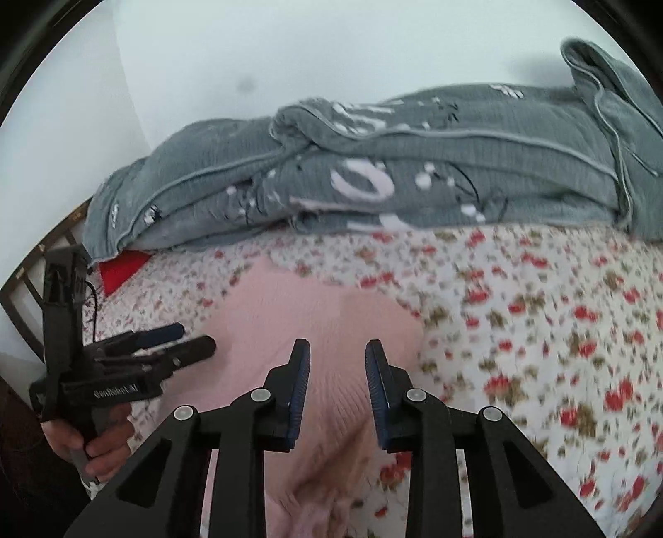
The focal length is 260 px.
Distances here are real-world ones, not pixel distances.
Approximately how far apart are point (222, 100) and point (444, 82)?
699 millimetres

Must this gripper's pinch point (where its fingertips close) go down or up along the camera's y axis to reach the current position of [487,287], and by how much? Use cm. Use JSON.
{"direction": "up", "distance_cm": 3.1}

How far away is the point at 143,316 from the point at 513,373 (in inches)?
23.46

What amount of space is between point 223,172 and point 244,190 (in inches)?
2.39

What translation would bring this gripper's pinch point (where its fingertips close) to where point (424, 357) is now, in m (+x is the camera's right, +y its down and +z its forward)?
(0.076, 0.030, 0.078)

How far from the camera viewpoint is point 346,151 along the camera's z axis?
377 mm

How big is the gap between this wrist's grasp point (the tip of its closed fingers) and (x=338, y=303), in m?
0.10

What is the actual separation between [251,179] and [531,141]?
483mm

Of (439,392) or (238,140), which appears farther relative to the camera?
(238,140)

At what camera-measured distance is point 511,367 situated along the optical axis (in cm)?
16.5

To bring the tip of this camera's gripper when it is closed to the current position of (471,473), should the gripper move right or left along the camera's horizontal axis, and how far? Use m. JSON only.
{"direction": "right", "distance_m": 0.040}

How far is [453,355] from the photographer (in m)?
0.20

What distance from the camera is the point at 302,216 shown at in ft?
1.51

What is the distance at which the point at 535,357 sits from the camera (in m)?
0.16

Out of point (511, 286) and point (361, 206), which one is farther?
point (361, 206)

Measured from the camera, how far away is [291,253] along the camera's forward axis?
0.42 meters

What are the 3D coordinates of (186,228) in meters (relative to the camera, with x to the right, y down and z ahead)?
(-0.349, -0.125, 0.514)

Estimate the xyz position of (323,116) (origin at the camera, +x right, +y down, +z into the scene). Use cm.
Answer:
(-2.4, -29.6, 39.0)

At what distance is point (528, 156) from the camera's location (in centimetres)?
24.3

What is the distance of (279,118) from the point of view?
1.308 ft

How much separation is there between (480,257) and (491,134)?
177 mm

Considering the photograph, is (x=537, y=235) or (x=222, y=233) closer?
(x=537, y=235)

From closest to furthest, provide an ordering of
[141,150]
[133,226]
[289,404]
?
[289,404] → [133,226] → [141,150]

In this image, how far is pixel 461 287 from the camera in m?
0.26

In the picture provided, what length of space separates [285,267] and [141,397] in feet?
1.00

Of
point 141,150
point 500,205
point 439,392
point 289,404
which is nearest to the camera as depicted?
point 289,404

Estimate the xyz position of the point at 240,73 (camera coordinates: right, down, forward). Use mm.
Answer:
(-304, -666, 570)
